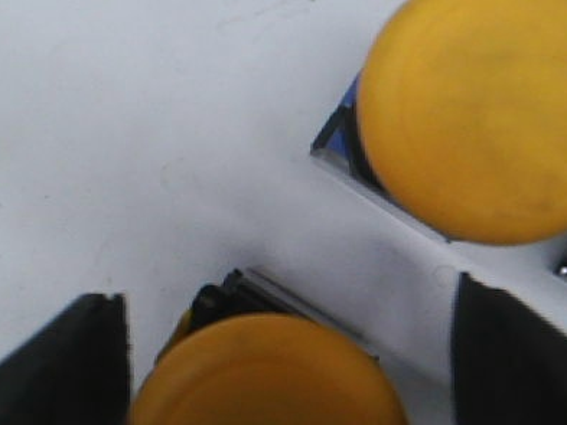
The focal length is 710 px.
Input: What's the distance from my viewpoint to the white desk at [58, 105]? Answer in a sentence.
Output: I'd say 169 millimetres.
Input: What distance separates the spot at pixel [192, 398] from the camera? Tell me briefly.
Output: Depth: 93 millimetres.
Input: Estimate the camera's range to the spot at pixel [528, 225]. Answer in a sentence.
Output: I'd say 94 millimetres.
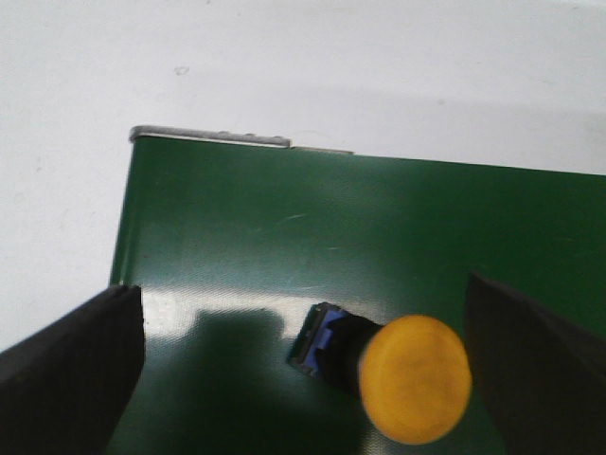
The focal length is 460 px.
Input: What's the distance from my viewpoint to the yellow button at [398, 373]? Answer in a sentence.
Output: I'd say 131 millimetres.
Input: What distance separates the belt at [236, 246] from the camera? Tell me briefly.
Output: Depth: 221 millimetres.
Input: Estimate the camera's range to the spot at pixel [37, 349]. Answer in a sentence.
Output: I'd say 73 millimetres.
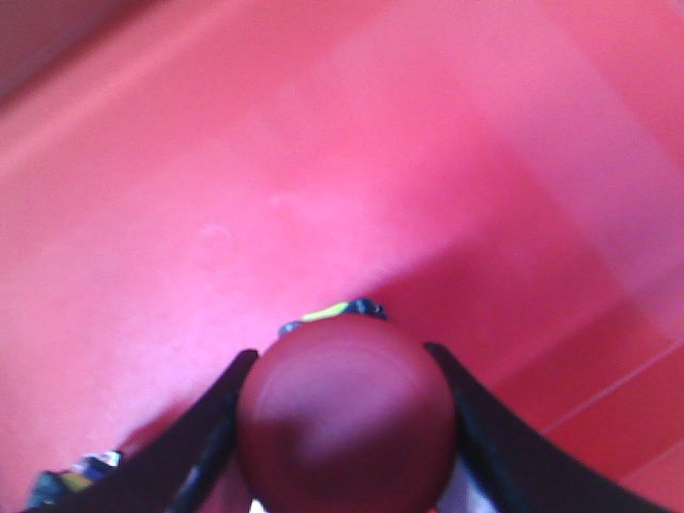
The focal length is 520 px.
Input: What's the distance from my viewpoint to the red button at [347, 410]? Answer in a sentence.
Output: I'd say 83 millimetres.
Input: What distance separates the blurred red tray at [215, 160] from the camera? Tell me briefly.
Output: Depth: 196 millimetres.
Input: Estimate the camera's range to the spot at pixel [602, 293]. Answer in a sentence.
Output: I'd say 162 millimetres.
